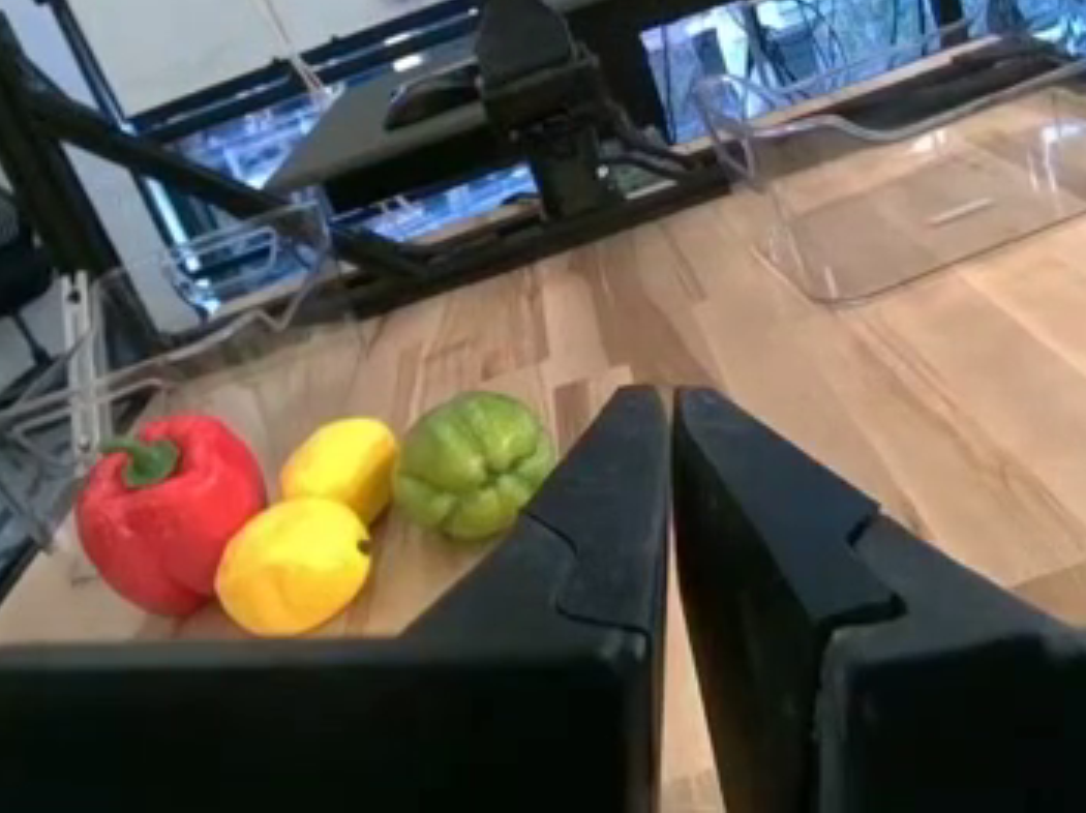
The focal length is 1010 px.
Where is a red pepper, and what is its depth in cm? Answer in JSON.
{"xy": [172, 501], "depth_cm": 43.4}
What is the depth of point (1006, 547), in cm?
33.8
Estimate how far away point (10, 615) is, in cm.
52.2
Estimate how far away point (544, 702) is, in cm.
3.5
